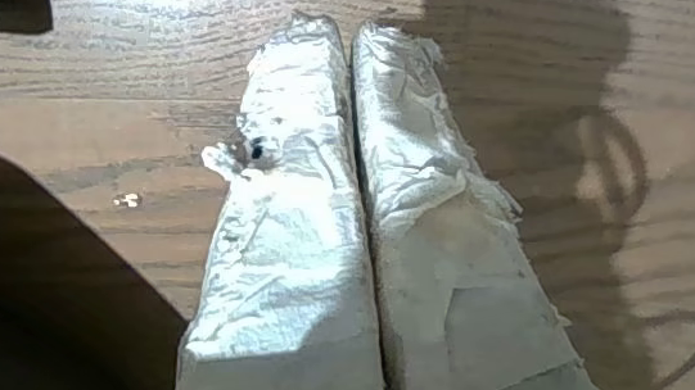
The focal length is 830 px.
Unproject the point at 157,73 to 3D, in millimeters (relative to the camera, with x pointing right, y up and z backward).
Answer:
(-118, 75, -501)

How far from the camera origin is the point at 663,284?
570mm

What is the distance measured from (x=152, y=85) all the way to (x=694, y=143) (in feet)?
1.108

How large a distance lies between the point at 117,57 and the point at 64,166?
81 millimetres

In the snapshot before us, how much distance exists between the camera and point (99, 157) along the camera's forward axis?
1.701ft

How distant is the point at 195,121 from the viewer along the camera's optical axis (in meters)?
0.513

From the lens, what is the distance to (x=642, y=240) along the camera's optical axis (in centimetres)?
55.7

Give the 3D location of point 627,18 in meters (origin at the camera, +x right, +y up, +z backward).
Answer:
(0.166, 0.106, -0.504)

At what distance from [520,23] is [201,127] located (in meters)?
0.205

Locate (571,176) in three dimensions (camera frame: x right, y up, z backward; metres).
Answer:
(0.138, 0.013, -0.538)

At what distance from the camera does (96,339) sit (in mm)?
565

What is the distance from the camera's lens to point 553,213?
21.53 inches

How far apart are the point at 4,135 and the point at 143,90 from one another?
9.5cm

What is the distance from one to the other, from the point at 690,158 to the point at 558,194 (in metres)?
0.084

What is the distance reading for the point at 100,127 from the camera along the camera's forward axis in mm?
511

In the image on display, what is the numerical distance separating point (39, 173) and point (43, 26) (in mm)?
96

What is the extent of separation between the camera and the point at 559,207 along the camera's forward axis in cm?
54.6

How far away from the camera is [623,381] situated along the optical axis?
0.597 m
